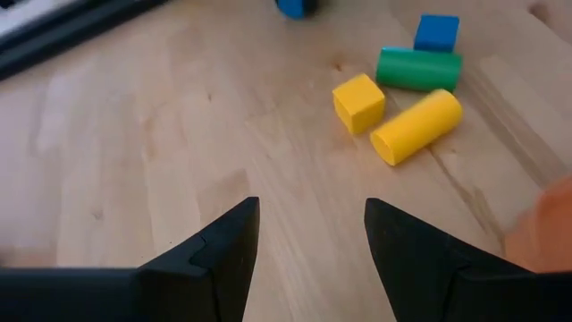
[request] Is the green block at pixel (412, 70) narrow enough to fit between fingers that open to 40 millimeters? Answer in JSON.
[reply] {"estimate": true}
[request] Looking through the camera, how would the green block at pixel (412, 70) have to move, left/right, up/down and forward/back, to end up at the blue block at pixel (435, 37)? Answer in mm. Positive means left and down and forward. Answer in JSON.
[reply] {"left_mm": -19, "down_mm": -26, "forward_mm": 1}
